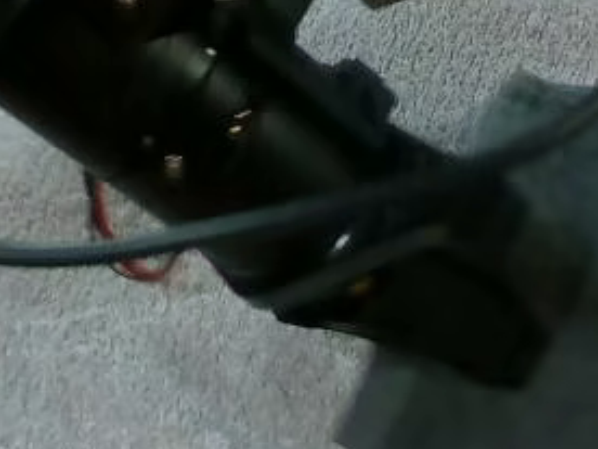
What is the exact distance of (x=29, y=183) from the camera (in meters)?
0.532

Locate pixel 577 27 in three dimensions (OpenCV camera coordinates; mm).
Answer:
(100, -71, 475)

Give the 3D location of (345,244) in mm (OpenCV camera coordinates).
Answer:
(11, 4, 304)

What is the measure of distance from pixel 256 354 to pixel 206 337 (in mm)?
21

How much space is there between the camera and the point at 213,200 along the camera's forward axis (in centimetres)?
30.1

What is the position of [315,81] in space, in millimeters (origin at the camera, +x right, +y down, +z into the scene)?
(4, -32, 301)

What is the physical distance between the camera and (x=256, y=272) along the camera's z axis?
12.26 inches

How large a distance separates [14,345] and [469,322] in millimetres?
211

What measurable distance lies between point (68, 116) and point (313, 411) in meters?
0.187

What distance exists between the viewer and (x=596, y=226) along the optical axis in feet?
1.414

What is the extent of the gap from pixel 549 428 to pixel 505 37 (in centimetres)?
15.1

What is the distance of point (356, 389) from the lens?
44.3 centimetres

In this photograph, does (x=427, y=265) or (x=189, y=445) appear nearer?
(x=427, y=265)

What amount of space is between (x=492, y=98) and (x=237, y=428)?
0.148 metres

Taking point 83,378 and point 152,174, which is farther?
point 83,378

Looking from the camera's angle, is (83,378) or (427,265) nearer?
(427,265)

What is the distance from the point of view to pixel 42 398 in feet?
1.596

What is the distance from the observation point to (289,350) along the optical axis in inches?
18.10

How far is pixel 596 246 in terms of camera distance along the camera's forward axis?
16.85 inches

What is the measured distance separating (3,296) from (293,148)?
24.5cm

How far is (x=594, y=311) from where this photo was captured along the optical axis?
0.419 meters
